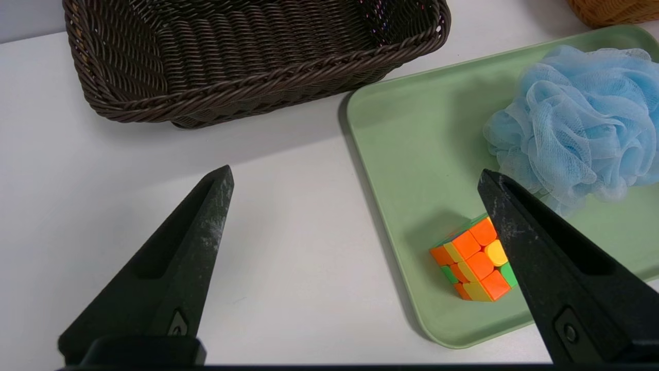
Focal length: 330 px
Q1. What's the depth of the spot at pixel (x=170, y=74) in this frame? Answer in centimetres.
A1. 35.1 cm

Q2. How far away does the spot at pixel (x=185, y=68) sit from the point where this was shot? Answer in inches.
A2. 13.9 in

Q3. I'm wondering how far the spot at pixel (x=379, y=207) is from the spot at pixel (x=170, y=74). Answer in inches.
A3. 10.2 in

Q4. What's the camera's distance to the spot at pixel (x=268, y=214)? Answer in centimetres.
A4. 32.3 cm

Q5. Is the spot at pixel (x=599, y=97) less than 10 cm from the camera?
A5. No

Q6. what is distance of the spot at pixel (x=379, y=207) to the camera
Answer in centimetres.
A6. 32.0 cm

